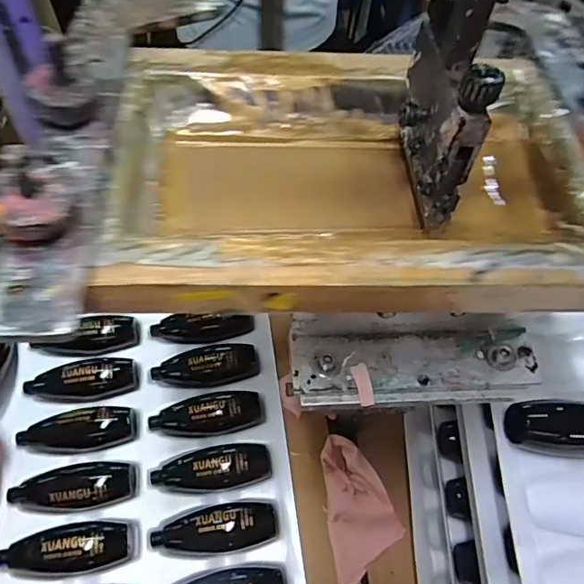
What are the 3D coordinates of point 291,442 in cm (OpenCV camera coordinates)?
(-0.1, 14.4, 47.4)

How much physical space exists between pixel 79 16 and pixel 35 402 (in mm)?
337

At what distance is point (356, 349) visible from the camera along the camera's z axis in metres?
0.287

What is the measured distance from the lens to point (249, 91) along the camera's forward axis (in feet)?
0.951

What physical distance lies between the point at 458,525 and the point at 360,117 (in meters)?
0.325

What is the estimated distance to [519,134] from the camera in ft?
0.955

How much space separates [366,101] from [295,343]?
140 mm

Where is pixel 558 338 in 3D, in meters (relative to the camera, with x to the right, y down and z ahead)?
(0.212, 0.038, 0.403)

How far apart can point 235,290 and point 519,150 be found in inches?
7.31

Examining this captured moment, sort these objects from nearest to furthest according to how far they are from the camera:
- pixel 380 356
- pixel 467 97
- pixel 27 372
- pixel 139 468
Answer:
1. pixel 467 97
2. pixel 380 356
3. pixel 139 468
4. pixel 27 372

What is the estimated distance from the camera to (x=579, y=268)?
217 millimetres

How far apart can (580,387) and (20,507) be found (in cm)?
46.8

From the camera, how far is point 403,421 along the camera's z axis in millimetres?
460

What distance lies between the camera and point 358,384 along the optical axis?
0.899ft

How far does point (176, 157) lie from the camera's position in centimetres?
27.6

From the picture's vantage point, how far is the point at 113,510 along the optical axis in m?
0.423

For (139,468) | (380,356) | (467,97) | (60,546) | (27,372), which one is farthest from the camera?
(27,372)

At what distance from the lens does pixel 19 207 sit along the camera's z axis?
19.3 centimetres

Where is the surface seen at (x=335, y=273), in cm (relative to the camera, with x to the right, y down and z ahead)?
(1.8, -0.7, 20.9)

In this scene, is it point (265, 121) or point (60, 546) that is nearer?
point (265, 121)

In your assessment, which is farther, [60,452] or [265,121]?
[60,452]

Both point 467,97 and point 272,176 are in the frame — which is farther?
point 272,176

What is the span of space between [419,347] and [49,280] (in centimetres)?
19.5
